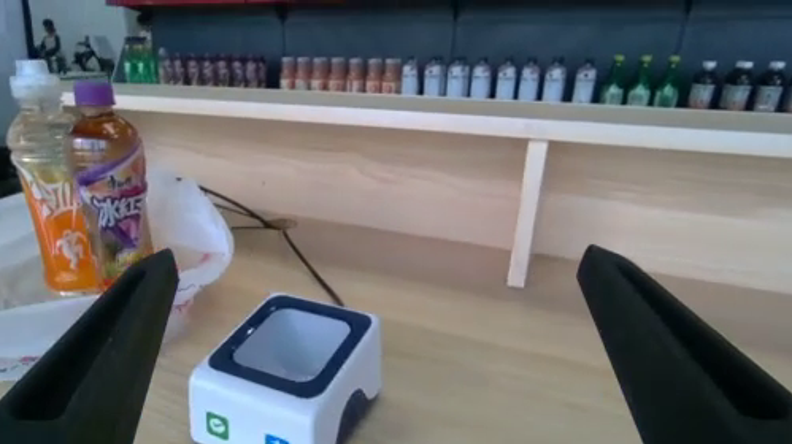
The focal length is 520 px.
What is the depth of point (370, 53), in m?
2.103
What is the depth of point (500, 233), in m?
0.647
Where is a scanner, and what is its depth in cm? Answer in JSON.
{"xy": [288, 389], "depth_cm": 31.8}
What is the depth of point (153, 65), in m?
2.114
